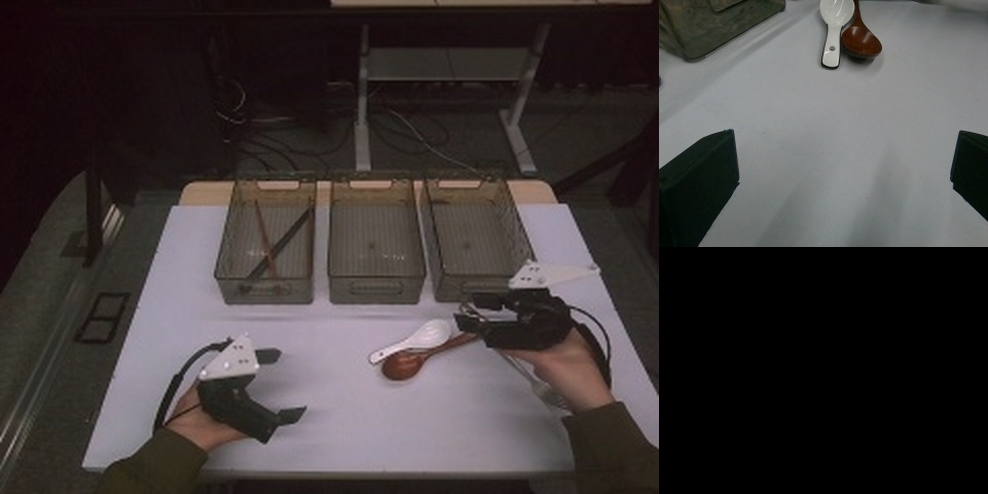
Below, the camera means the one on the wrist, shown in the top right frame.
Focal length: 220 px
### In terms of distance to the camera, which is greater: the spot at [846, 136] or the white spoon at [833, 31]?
The white spoon at [833, 31]

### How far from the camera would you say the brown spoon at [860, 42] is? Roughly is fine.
Approximately 21 centimetres

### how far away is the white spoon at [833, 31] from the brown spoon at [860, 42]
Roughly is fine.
Approximately 4 centimetres

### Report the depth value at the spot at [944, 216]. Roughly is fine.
Approximately 13 centimetres

